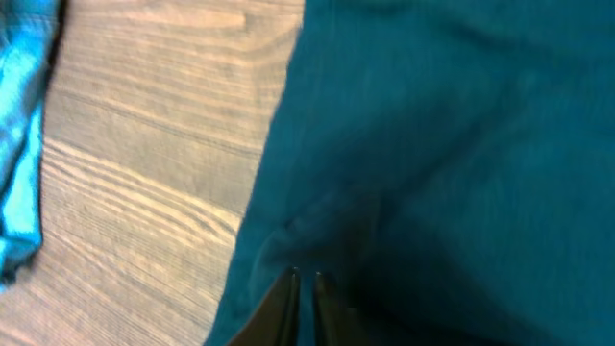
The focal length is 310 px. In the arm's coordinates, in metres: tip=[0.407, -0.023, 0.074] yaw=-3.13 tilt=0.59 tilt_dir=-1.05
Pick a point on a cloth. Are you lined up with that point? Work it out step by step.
Cloth: pixel (29, 24)
Spot straight below the gripper: (351, 241)
Gap right in the picture ≈ -0.233 m
Gap up in the picture ≈ 0.146 m
Picture right, in the arm's axes = (cos(yaw), sin(yaw)) = (cos(-3.13), sin(-3.13)) = (-1.000, -0.012)
Picture up, in the arm's axes = (-sin(yaw), cos(yaw)) = (0.012, -1.000)
Move = gap right * picture right + gap up * picture up = -0.233 * (-1.000, -0.012) + 0.146 * (0.012, -1.000) = (0.235, -0.143) m
New position = tip + move = (0.407, -0.023) + (0.235, -0.143) = (0.642, -0.166) m
Distance to move = sqrt(0.235^2 + (-0.143)^2) = 0.275 m
Lined up (within 0.02 m)? 0.275 >= 0.02, so no
